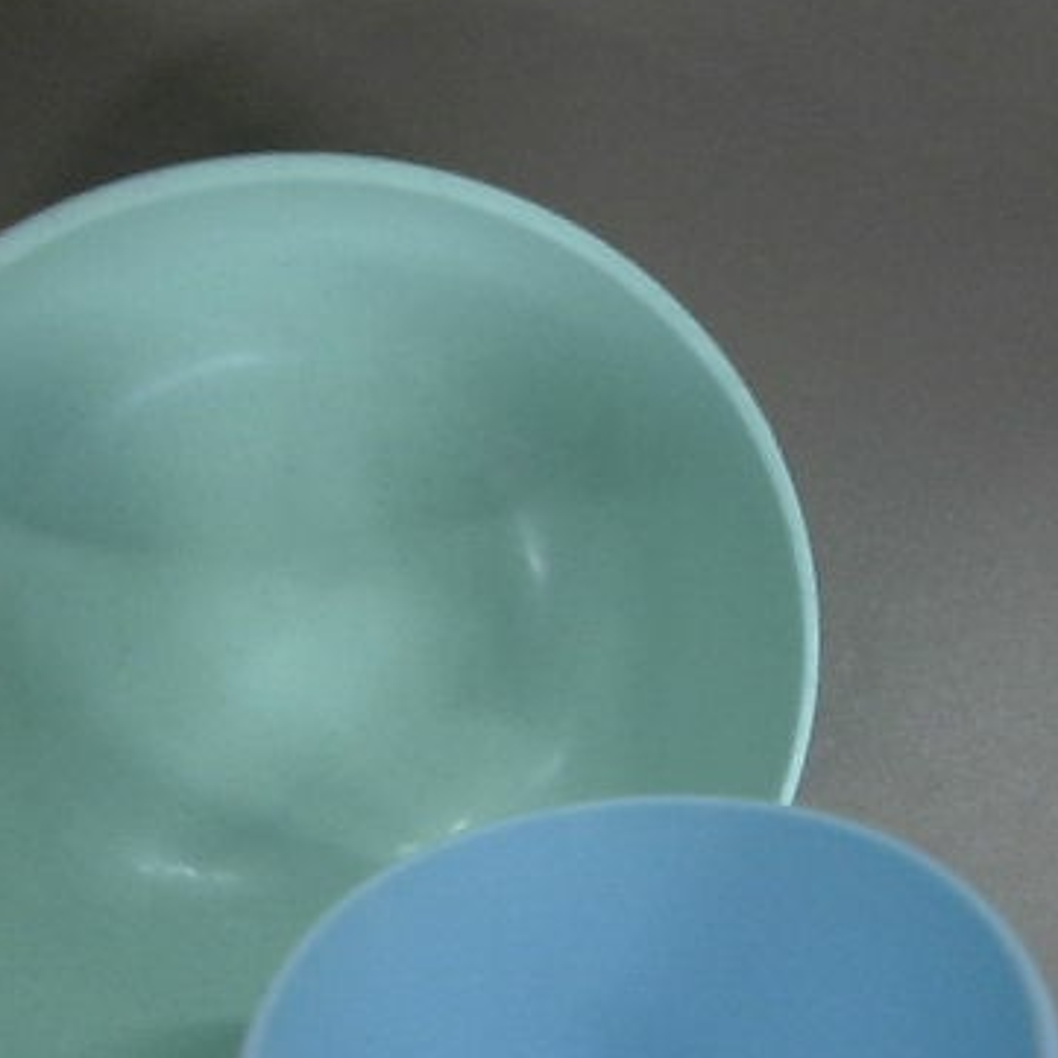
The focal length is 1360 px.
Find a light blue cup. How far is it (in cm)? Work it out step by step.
Location: (766, 992)
Endpoints: (262, 1012), (1053, 1012)
Apparent span = 1053 - 262 = 791 px
Actual span ≈ 9.7 cm
Distance from the camera = focal length * actual span / apparent span = 1360 * 9.7 / 791 = 16.7 cm
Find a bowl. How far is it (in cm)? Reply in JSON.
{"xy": [291, 523], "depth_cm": 21.5}
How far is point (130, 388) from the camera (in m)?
0.203
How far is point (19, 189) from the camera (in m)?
0.200
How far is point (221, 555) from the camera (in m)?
0.213
